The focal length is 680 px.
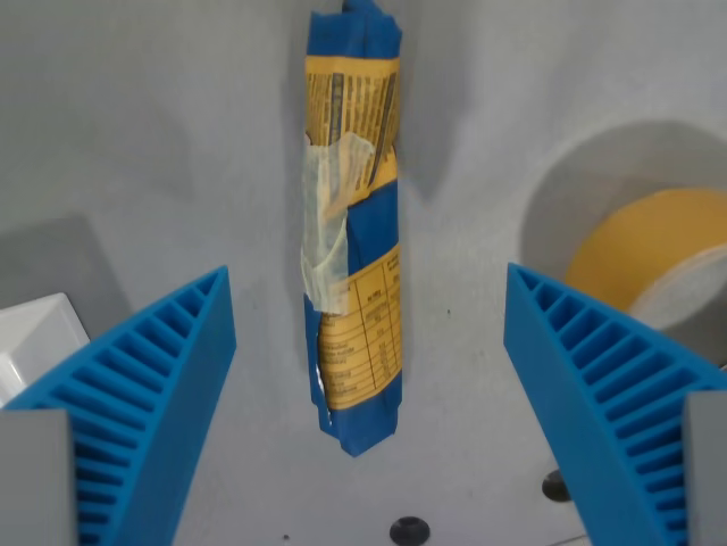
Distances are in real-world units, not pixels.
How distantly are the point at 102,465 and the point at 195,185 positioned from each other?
0.542 feet

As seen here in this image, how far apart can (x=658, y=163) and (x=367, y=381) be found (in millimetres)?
129

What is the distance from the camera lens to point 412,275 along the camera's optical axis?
0.859ft

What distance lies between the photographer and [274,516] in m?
0.308

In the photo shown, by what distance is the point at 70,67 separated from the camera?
0.755 feet

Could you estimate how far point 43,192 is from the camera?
0.247 meters

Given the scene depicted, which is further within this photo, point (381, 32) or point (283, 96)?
point (283, 96)

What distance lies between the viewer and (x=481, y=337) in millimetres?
273

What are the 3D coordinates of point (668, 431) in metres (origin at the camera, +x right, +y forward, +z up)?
(0.043, 0.098, -0.021)

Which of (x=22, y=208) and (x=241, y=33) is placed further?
(x=22, y=208)

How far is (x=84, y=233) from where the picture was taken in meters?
0.254

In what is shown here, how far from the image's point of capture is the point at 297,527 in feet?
1.019

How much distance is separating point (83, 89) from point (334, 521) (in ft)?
0.673

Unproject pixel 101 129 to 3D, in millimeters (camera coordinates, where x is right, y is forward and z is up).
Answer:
(-91, 238, 52)

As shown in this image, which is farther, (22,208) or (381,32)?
(22,208)

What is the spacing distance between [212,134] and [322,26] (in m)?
0.058

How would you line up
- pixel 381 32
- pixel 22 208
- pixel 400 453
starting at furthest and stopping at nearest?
1. pixel 400 453
2. pixel 22 208
3. pixel 381 32

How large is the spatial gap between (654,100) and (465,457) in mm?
160

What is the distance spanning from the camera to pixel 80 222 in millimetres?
252

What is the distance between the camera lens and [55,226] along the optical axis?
0.252 m

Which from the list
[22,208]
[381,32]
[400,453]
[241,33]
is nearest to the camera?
[381,32]

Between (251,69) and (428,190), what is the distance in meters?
0.074

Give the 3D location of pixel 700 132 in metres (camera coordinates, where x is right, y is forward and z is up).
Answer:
(0.116, 0.241, 0.051)
